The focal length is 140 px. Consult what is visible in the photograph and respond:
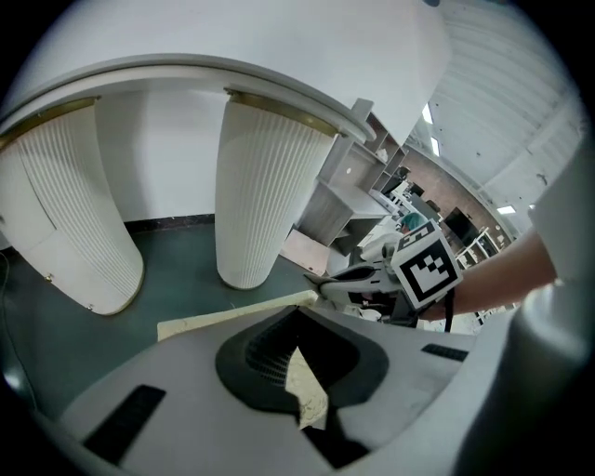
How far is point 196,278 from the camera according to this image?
609mm

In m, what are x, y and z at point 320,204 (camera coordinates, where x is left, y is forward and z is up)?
(-0.184, 1.056, 0.254)

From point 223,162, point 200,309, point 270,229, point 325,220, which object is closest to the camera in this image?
point 223,162

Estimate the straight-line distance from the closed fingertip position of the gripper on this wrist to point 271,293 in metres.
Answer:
0.671

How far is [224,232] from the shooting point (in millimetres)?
424

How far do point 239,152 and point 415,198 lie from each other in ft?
11.985

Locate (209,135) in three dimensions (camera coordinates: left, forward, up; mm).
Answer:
(394, 494, 468)

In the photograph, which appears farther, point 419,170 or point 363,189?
point 419,170

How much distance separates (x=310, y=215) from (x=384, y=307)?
1044mm

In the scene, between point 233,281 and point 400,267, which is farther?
point 233,281

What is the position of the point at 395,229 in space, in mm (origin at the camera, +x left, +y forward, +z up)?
(-2526, 3141, 224)

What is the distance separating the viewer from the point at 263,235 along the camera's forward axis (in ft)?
1.396

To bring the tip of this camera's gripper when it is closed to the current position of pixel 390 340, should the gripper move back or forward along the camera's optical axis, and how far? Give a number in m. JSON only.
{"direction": "back", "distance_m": 0.059}

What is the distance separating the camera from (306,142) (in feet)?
0.800

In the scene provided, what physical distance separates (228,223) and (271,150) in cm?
24.8

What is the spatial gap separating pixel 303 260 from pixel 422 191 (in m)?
5.229

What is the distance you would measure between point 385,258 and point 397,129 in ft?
5.184

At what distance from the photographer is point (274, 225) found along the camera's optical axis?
1.344ft

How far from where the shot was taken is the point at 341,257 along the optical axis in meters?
1.616

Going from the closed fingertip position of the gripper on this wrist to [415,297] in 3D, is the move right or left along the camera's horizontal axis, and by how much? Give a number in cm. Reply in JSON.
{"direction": "right", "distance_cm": 12.3}

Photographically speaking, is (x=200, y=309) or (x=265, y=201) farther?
(x=200, y=309)

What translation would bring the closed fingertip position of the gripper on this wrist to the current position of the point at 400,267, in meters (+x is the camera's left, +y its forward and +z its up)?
(-0.102, 0.018, 0.022)

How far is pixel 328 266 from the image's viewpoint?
1444 millimetres

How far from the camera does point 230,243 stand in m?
0.442

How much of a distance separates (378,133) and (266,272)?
4.158 feet

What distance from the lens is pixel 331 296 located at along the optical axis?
0.214 m

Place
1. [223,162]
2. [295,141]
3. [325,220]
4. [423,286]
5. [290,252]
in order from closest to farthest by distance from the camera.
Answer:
[423,286] < [295,141] < [223,162] < [290,252] < [325,220]
